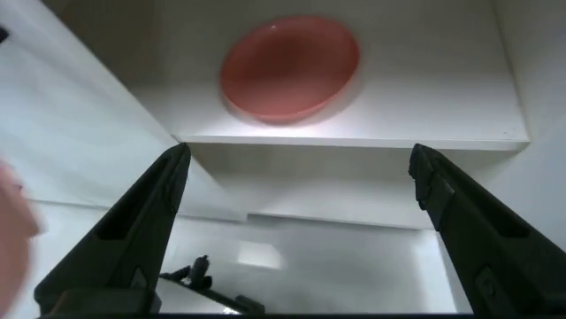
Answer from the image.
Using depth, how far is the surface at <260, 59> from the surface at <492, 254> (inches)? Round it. 12 inches.
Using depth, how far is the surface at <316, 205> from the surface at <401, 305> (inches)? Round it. 10 inches.
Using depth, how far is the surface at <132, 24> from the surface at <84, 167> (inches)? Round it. 9 inches.
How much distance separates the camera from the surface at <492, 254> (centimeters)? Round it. 7 centimeters.
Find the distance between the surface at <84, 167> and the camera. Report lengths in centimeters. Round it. 42 centimeters.
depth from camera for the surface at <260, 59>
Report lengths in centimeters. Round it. 34 centimeters.
